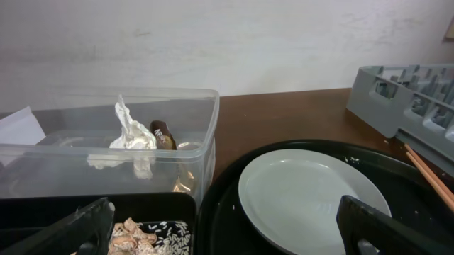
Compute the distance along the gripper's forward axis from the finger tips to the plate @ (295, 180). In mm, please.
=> 204 mm
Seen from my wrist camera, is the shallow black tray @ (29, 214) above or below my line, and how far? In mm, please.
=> 137 mm down
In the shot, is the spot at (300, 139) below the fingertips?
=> no
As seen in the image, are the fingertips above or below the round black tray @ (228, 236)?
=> above
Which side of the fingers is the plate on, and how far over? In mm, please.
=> 102 mm right
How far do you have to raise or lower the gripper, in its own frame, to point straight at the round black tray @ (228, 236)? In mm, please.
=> 160 mm down
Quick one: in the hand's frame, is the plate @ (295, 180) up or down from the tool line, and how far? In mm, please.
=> 151 mm down
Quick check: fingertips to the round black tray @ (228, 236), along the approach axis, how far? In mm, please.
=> 115 mm
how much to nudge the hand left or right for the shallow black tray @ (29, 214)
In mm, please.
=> 232 mm left
